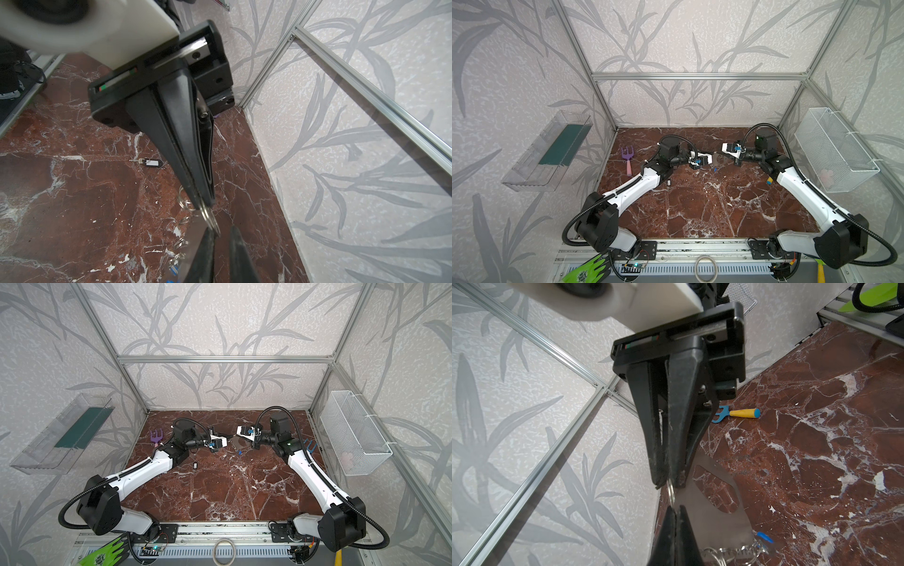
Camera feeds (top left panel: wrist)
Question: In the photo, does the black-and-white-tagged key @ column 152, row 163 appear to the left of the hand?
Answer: Yep.

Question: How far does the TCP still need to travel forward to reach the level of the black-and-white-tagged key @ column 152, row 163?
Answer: 29cm.

